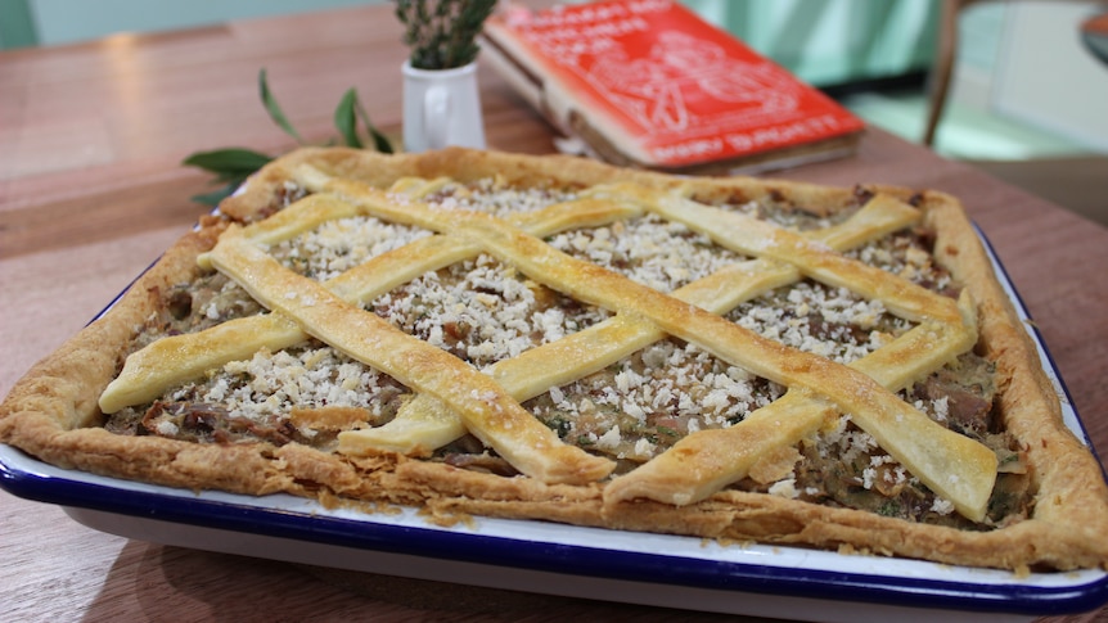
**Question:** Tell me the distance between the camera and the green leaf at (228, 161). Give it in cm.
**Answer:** 75.3 cm

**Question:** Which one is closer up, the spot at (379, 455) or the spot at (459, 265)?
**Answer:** the spot at (379, 455)

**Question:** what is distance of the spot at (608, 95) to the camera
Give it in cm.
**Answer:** 81.7 cm

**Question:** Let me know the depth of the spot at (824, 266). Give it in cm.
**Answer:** 60.7 cm

